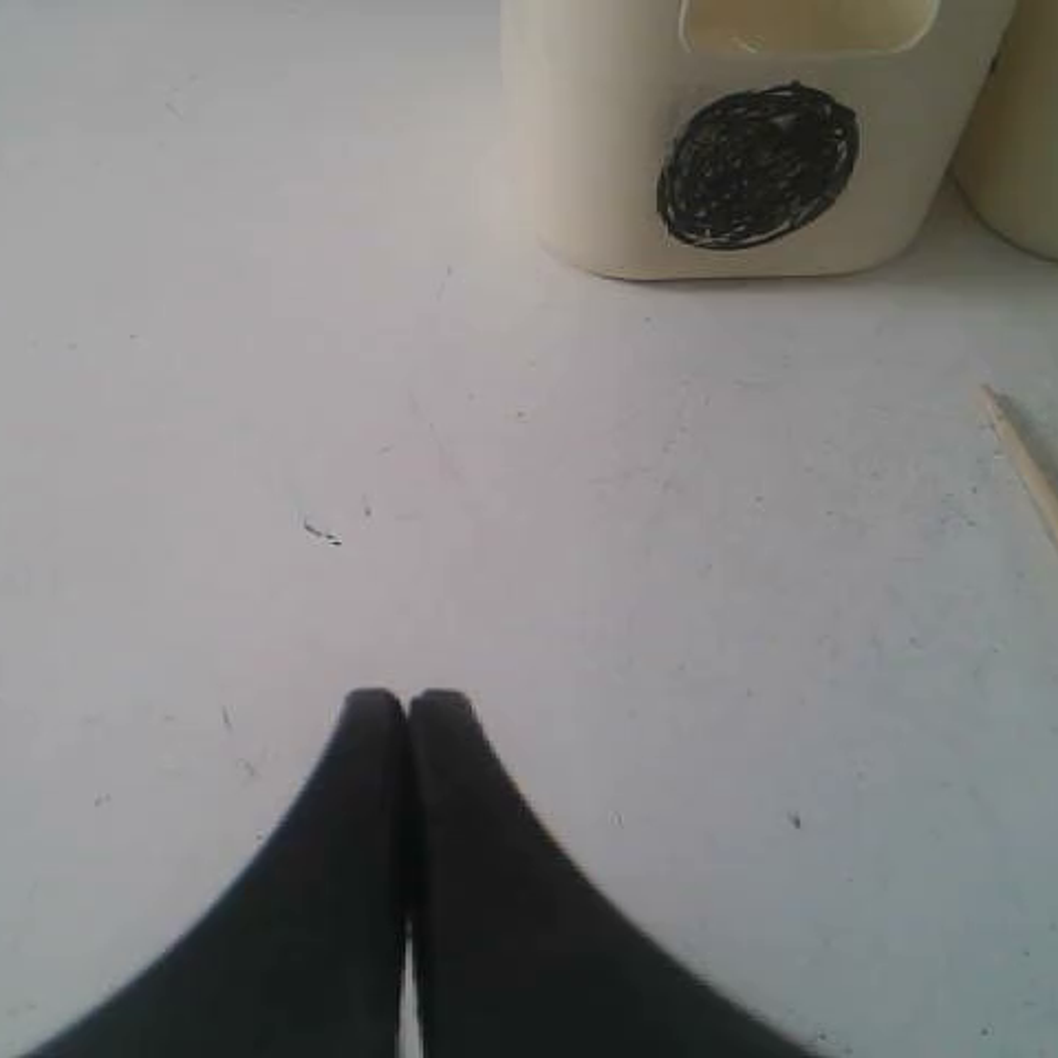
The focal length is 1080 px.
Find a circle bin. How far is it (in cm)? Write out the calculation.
Pixel: (757, 155)
Edges: (516, 139), (957, 139)
Size in the image = 957 − 516 = 441 px
Real size ≈ 15.6 cm
Depth = focal length × real size / size in the image = 1080 × 15.6 / 441 = 38.2 cm
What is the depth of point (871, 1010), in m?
0.219
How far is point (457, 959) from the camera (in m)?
0.070
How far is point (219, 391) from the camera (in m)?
0.371
